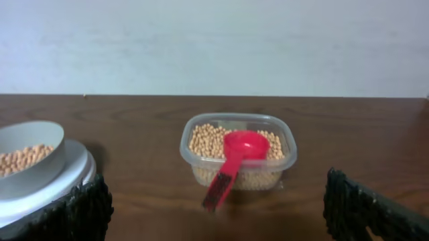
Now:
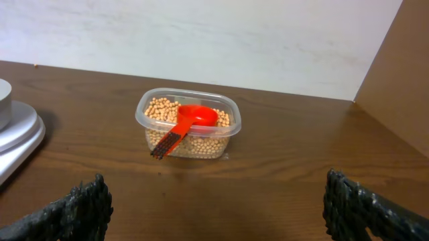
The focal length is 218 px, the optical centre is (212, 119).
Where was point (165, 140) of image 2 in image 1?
[216, 184]
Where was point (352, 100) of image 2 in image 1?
[426, 97]
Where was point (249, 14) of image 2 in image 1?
[289, 17]
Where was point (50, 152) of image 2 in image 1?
hidden
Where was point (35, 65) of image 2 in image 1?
[84, 95]
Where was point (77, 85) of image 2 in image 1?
[121, 112]
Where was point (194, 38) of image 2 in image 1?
[231, 51]
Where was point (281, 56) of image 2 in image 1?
[329, 57]
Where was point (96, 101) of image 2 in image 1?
[139, 128]
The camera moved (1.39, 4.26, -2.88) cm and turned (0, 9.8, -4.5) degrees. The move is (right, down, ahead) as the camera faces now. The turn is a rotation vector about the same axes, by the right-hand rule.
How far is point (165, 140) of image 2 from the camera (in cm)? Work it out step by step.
Same point in image 1: (216, 184)
Lens distortion: small
Without the rotation = (216, 184) rotated by (0, -9.8, 4.5) degrees = (173, 184)
Shift in y = 184 - 140 = 44 px
Pixels from centre = 184 - 119 = 65 px
Depth = (focal length × move down - pixels from centre × move ahead) / shift = (218 × 4.26 - 65 × (-2.88)) / 44 = (928.68 - (-187.2)) / 44 = 1115.88 / 44 = 25.4 cm
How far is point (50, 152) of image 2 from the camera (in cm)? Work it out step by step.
Same point in image 1: hidden, so can't triangulate
Depth by eye ≈ 31.8 cm
